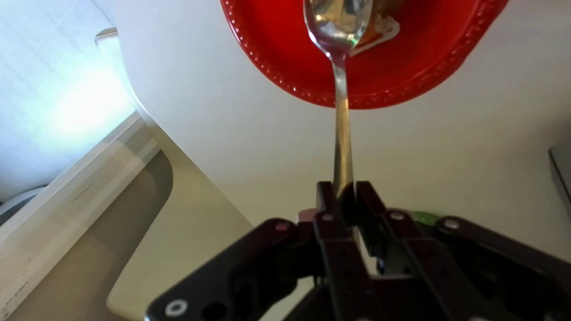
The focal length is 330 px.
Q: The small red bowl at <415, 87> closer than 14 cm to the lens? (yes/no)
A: No.
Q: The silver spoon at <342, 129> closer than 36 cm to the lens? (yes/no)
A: Yes.
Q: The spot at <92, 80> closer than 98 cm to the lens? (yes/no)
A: No.
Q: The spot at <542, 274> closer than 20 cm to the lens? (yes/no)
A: Yes.
